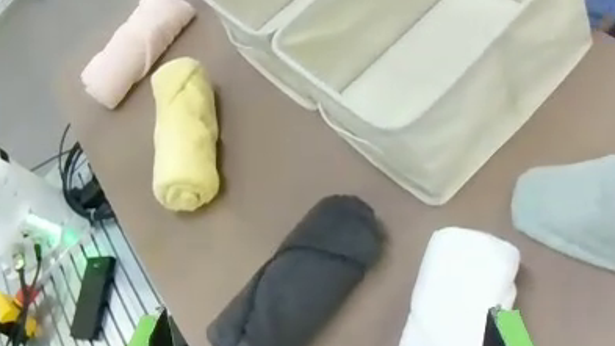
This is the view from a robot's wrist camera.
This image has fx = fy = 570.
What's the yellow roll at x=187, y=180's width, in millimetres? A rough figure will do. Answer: 84
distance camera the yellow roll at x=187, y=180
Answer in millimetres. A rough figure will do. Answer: 665
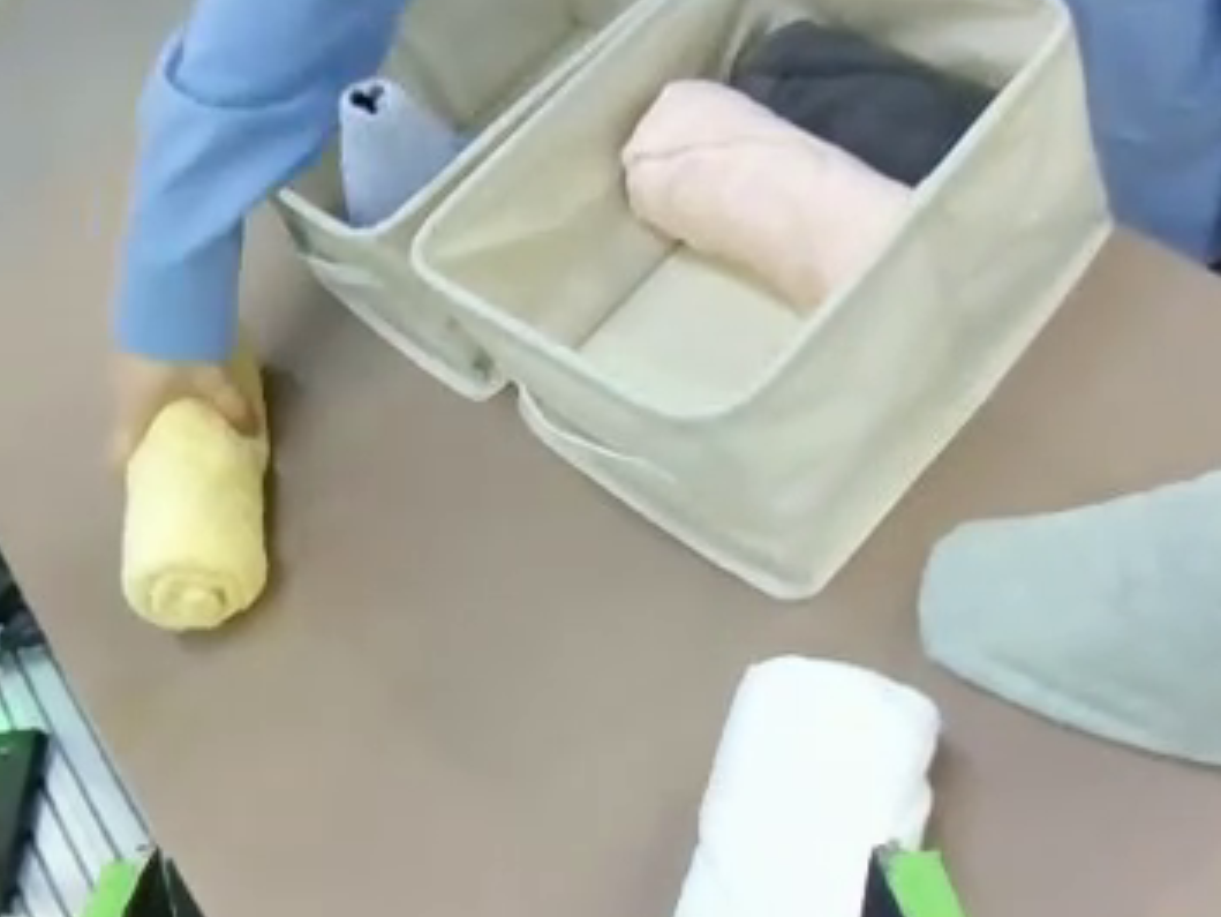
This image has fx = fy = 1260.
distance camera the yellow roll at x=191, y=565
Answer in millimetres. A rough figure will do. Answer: 663
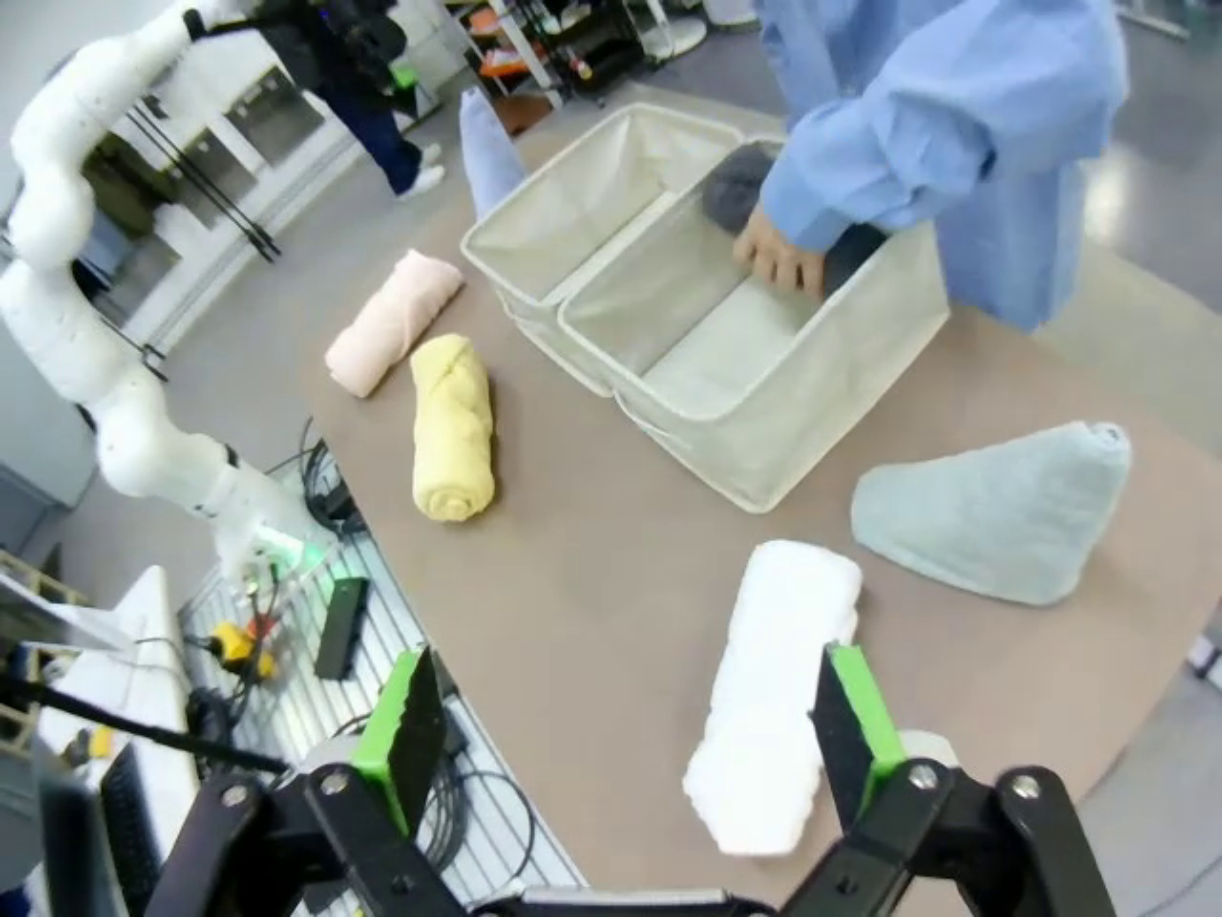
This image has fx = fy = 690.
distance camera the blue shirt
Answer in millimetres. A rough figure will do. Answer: 379
